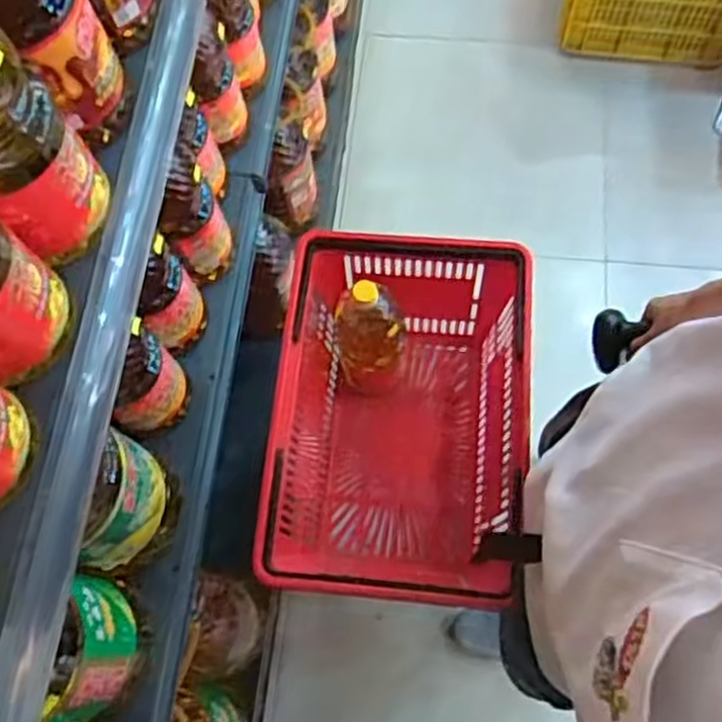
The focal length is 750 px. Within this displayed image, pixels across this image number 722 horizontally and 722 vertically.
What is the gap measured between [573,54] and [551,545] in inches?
57.90

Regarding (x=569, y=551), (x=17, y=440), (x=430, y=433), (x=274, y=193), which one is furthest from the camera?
(x=274, y=193)

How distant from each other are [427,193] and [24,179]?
1113 millimetres

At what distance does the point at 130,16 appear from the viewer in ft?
2.183

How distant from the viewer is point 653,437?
16.31 inches

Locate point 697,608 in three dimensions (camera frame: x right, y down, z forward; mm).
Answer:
(129, 95, 290)

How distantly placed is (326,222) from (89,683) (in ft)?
3.282

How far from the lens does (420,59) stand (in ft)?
5.316

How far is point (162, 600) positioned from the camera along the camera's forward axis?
2.955 feet

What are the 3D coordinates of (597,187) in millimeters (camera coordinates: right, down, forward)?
(504, -371, 1581)

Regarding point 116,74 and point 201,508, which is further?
point 201,508

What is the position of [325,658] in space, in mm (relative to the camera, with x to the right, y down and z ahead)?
(-61, 506, 1290)

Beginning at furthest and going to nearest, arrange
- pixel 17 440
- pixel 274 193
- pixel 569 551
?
pixel 274 193, pixel 17 440, pixel 569 551

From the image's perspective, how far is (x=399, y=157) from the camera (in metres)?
1.564

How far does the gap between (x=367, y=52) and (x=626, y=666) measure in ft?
4.989

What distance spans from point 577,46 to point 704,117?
31.9 centimetres

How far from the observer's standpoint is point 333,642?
50.95 inches

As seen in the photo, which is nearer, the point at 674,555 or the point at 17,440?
the point at 674,555

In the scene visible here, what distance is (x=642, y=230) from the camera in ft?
5.061

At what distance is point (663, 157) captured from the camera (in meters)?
1.584

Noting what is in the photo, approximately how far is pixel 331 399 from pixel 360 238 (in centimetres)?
26.9

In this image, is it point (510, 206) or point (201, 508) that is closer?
point (201, 508)

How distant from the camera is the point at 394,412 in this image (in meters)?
1.159
